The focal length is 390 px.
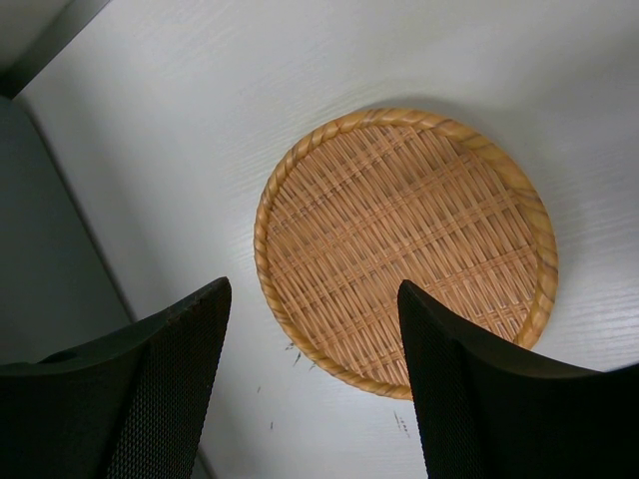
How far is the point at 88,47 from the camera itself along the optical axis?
29.3 cm

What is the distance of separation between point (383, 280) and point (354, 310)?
0.030 metres

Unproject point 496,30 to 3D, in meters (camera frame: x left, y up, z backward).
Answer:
(-0.083, 0.101, -0.190)

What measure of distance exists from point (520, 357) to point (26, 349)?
315mm

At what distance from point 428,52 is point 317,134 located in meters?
0.073

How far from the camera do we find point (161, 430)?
89 millimetres

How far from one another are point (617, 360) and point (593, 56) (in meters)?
0.158

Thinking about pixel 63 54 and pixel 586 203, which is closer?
pixel 586 203

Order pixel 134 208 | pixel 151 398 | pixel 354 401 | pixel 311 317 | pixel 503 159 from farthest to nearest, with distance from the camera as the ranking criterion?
pixel 134 208 > pixel 354 401 > pixel 311 317 > pixel 503 159 > pixel 151 398

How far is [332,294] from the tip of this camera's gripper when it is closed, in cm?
10.9

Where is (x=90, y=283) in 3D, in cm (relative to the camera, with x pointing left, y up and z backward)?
(20.0, -4.0, -32.7)

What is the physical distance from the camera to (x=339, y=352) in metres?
0.263

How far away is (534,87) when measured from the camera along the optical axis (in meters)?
0.190

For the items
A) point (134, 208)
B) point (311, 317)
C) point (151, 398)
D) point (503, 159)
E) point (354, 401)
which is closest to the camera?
point (151, 398)

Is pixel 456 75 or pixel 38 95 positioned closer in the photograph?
pixel 456 75

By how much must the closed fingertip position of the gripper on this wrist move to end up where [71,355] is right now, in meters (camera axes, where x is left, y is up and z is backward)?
(0.045, -0.005, 0.072)

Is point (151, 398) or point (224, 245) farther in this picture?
point (224, 245)

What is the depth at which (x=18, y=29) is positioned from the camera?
306 mm

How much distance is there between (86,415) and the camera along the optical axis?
0.203ft

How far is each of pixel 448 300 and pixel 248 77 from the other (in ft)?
0.607

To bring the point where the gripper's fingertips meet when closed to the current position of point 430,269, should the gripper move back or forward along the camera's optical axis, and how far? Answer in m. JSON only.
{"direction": "forward", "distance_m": 0.075}

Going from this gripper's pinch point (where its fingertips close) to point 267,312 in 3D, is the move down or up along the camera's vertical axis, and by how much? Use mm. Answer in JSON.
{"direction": "down", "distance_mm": 39}

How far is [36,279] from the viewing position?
0.289m

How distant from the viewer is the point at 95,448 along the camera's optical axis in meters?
0.066

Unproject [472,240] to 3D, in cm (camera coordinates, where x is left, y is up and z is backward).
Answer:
(-7.7, -0.2, -20.8)

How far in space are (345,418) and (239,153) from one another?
213mm

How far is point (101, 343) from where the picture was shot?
0.280 ft
